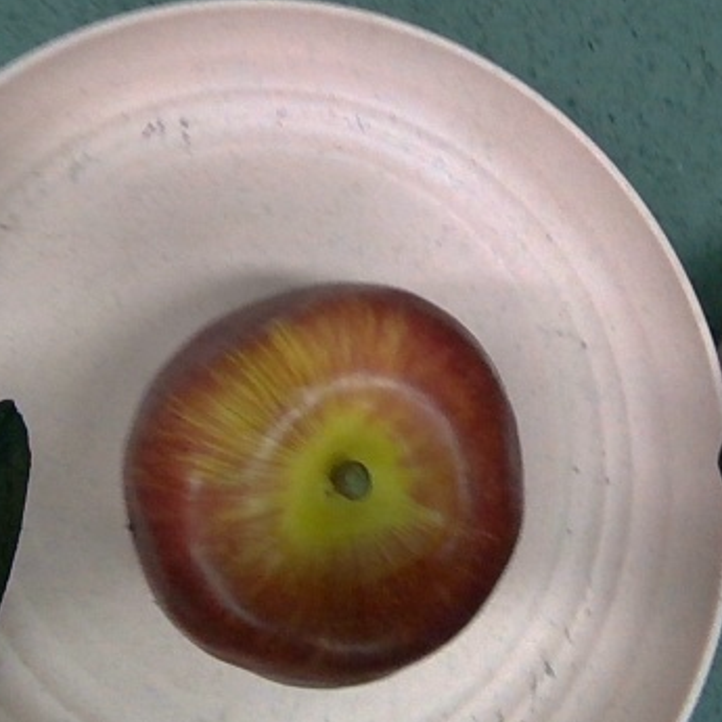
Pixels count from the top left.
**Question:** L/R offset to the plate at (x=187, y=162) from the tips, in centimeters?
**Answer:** left by 3.8 cm

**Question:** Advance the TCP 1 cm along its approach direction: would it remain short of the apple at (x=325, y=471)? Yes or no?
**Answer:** yes

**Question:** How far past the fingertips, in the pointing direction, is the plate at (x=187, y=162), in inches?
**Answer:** 5.3 in

